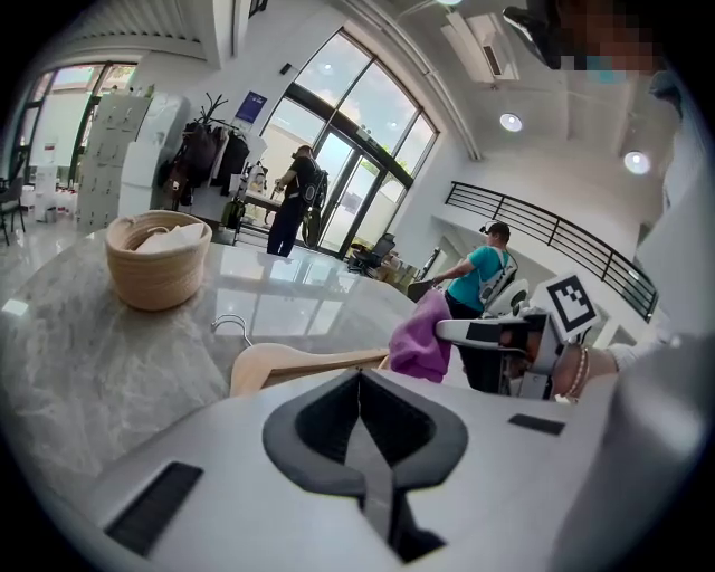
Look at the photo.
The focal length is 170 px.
The depth of the cloth near (423, 336) is twenty centimetres.
The depth of the spot at pixel (241, 237) is two hundred eighteen centimetres.
The depth of the spot at pixel (359, 148) is two hundred eighty-three centimetres.
The depth of the spot at pixel (295, 287) is forty-one centimetres.
The depth of the spot at pixel (253, 317) is twenty-five centimetres.
The depth of the spot at pixel (441, 259) is five hundred seventy-nine centimetres.
The depth of the spot at pixel (496, 198) is three hundred twenty-nine centimetres.
The range from the camera to the spot at pixel (392, 325) is forty-nine centimetres.
